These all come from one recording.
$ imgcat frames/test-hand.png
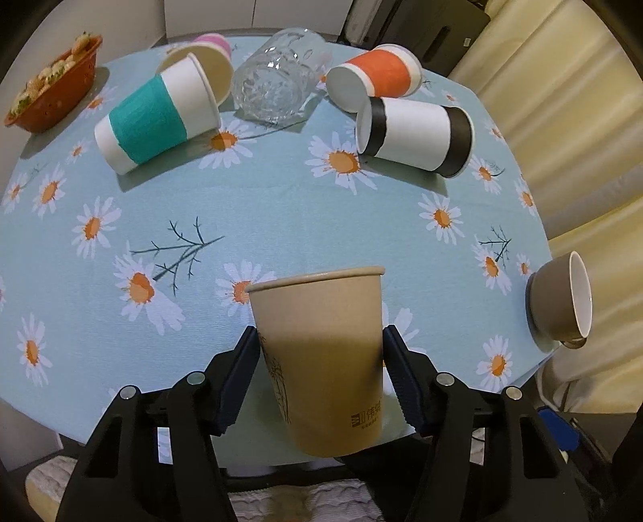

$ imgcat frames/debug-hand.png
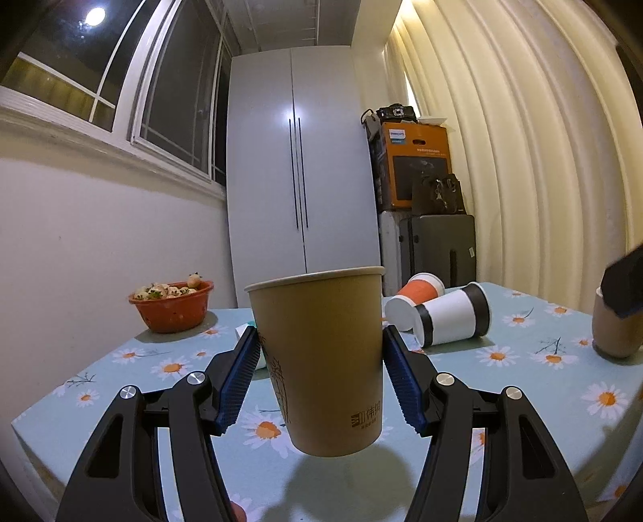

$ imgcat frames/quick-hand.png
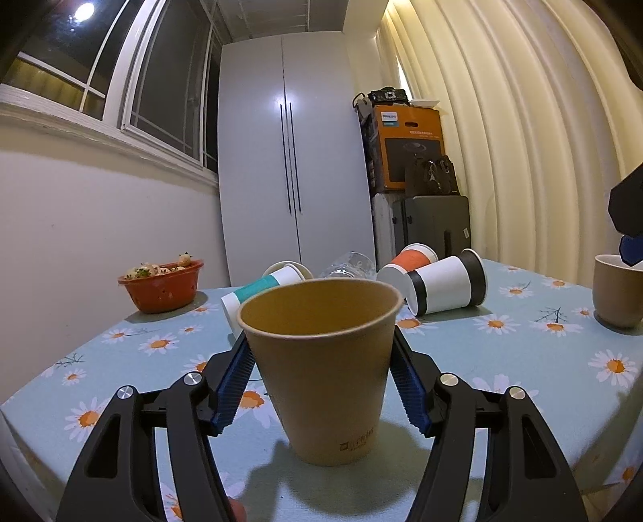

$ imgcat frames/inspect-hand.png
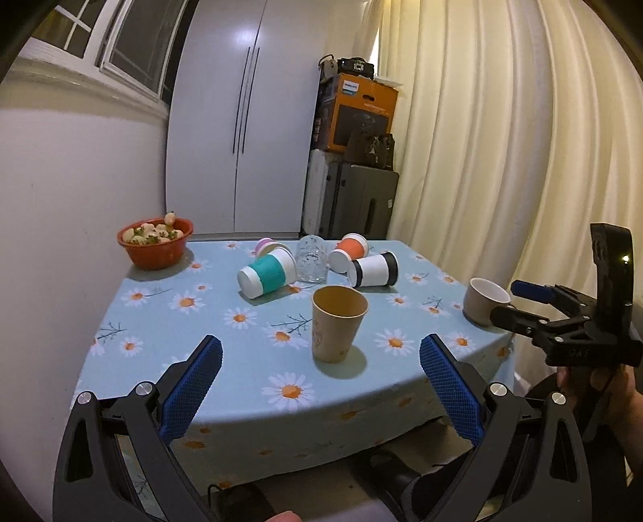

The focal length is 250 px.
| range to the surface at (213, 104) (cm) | 123.1 |
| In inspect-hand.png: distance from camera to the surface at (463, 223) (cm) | 103.0 |
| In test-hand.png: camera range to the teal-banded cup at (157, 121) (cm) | 11.8 |
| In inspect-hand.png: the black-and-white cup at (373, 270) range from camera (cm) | 48.4 |
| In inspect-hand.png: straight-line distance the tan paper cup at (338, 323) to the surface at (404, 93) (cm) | 163.8 |
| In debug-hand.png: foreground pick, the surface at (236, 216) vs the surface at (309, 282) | surface at (309, 282) |
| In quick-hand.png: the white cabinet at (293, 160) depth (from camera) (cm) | 151.4 |
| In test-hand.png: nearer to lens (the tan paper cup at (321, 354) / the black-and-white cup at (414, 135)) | tan paper cup |
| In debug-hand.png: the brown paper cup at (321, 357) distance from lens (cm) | 9.1 |
